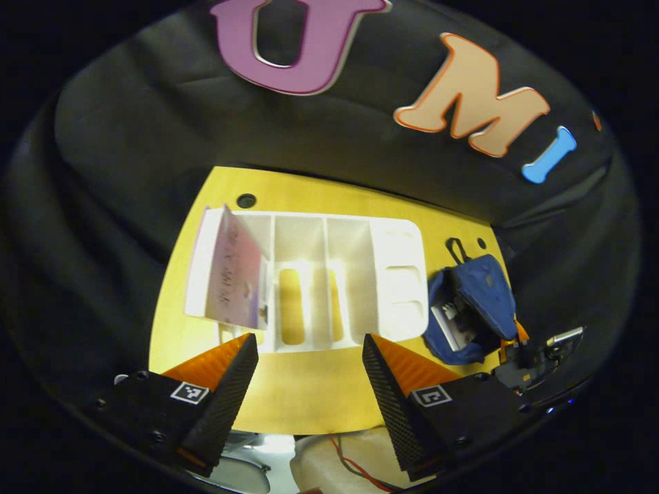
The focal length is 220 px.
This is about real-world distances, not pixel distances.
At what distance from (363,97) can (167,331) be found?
639mm

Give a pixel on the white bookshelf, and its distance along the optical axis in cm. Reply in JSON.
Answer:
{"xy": [349, 288], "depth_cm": 48.3}

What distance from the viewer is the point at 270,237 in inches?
14.06

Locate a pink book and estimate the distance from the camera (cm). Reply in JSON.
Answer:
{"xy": [233, 278], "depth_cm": 26.9}

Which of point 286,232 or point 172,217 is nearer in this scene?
point 286,232

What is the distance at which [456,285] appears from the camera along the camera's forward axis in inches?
19.48

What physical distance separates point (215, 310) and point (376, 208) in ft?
1.82

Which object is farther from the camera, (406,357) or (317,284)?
(317,284)

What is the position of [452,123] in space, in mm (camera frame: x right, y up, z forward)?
(246, 273, 316)

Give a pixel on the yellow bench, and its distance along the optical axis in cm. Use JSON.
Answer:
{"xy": [314, 398], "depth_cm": 35.3}

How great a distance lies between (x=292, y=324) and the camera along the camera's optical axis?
420mm

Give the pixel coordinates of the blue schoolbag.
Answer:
(479, 302)

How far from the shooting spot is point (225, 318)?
0.23 meters

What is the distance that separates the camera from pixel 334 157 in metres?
0.49

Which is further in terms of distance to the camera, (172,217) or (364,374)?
(172,217)

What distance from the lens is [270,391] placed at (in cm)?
34.0

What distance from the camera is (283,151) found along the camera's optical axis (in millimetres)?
478

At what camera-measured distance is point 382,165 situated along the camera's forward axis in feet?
1.65

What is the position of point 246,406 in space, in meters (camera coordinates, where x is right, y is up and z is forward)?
(-0.161, -0.367, 0.306)

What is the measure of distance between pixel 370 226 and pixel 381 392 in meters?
0.31

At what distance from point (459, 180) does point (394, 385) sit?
61.1cm
